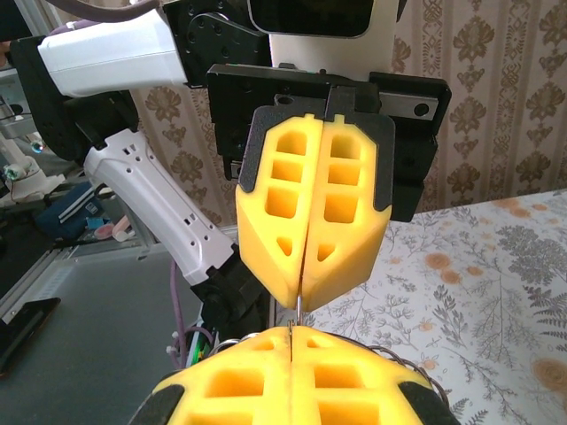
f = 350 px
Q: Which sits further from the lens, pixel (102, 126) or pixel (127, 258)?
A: pixel (127, 258)
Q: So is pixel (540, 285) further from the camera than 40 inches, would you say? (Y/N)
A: N
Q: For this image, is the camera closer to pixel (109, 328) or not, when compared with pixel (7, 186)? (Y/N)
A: Y
